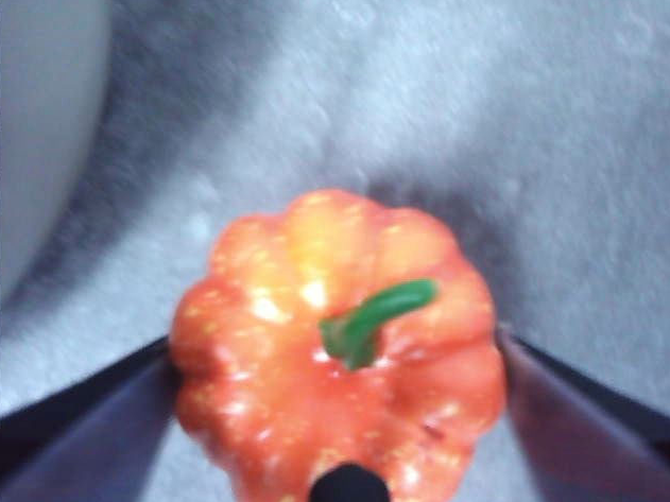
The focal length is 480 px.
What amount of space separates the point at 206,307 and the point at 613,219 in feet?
0.416

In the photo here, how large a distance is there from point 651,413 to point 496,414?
1.13 inches

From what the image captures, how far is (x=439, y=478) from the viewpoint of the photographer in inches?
2.45

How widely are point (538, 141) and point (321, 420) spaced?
0.384ft

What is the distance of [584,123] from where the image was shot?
0.506 feet

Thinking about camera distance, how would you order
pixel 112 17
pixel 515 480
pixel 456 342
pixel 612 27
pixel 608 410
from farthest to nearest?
pixel 112 17 → pixel 612 27 → pixel 456 342 → pixel 608 410 → pixel 515 480

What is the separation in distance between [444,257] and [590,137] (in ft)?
0.285

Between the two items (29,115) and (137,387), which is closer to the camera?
(137,387)

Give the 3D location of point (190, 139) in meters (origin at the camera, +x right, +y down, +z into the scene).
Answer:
(-0.051, -0.039, 0.169)

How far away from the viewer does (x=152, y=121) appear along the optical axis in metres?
0.171

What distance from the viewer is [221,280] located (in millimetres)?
102

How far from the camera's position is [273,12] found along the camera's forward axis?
17.1 cm

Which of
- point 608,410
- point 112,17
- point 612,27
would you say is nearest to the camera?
point 608,410

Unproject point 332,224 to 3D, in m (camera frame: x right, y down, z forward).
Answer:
(0.000, -0.006, 0.103)

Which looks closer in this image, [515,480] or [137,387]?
[515,480]

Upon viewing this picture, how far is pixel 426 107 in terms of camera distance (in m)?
0.161

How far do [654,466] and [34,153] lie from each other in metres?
0.144

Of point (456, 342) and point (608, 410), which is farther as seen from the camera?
point (456, 342)

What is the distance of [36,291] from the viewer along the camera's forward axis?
0.553 feet

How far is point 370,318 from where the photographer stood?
8.6 cm

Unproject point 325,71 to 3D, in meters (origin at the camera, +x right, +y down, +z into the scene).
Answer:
(-0.003, -0.063, 0.167)

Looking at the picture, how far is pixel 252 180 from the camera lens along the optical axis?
0.541 feet
